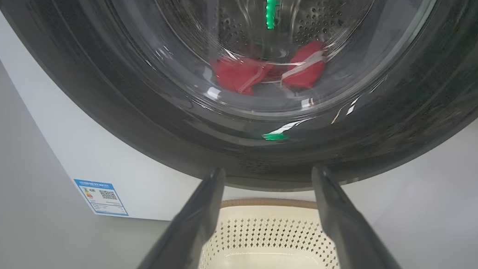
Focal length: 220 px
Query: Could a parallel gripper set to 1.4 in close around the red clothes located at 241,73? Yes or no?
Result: no
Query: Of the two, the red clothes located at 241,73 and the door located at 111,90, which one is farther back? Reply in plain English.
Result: Ranking the red clothes located at 241,73 and the door located at 111,90 by depth, the farther comes out as the red clothes.
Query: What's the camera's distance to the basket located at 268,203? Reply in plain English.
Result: The estimated depth of the basket located at 268,203 from the camera is 40.3 cm.
